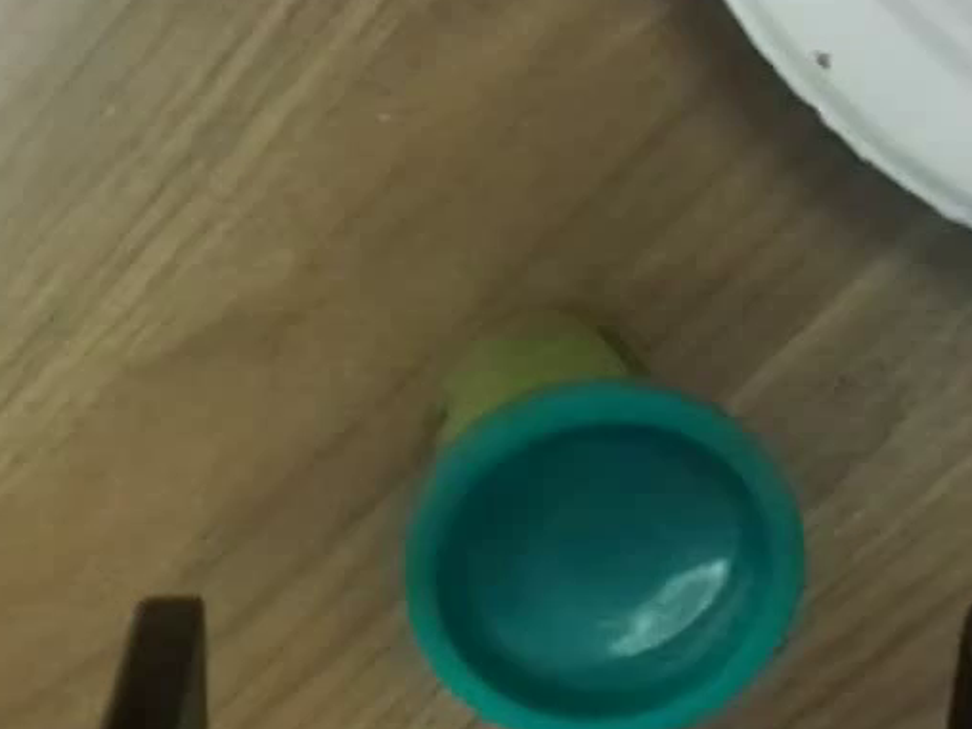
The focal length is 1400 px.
The true width of the teal-lidded green tub is fifty-two millimetres.
